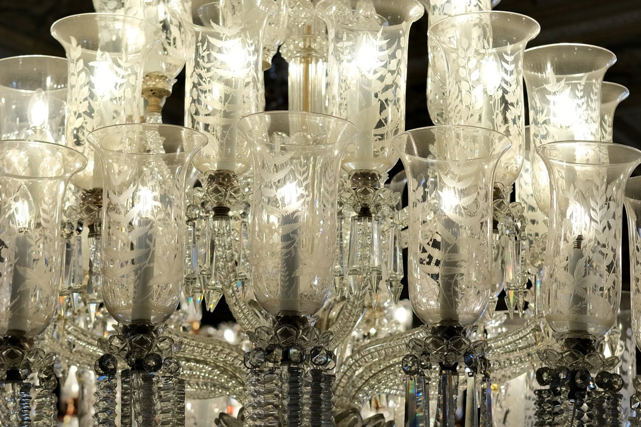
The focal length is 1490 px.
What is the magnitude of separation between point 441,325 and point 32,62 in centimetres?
112

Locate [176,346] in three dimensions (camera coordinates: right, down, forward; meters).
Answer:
(-0.25, 0.24, 2.62)

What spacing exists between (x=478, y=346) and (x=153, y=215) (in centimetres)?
59

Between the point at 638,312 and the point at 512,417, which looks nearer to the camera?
the point at 638,312

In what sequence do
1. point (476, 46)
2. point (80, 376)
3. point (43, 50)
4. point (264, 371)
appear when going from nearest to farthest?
point (264, 371) < point (476, 46) < point (80, 376) < point (43, 50)

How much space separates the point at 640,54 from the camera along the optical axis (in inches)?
235

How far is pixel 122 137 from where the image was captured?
8.48 ft

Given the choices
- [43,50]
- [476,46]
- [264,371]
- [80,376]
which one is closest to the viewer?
[264,371]

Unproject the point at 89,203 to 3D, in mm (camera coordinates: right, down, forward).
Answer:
(-431, -19, 2780)

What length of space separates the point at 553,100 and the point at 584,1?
2742 mm

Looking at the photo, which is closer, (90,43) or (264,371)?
(264,371)

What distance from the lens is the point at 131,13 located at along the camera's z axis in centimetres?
297

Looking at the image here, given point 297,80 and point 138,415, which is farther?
point 297,80

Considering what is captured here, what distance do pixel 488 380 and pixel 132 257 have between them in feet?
2.07

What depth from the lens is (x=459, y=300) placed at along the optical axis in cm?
244

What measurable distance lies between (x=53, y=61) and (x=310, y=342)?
101 centimetres

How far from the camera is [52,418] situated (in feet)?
8.66

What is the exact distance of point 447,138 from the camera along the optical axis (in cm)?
261

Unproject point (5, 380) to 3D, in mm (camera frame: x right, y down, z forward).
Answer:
(-542, 287, 2563)

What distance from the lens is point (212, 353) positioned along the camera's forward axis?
2.96 meters

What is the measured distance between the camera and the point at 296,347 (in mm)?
2376

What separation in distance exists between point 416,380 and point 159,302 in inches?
17.8

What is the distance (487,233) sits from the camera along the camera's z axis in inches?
98.5
